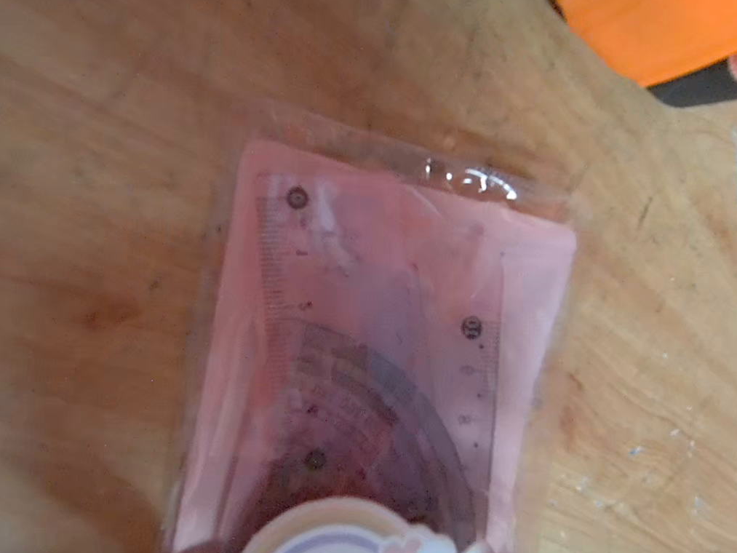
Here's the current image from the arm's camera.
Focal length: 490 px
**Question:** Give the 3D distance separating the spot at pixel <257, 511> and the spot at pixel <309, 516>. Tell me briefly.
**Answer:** Close to 1.1 cm.

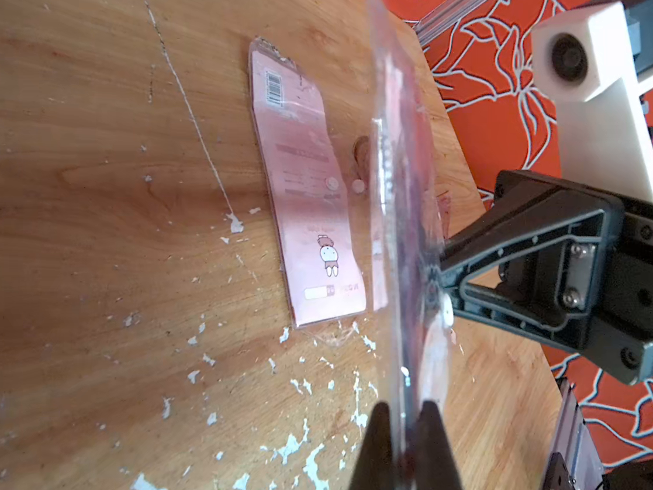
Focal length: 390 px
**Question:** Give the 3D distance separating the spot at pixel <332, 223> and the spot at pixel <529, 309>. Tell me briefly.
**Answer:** Close to 19.8 cm.

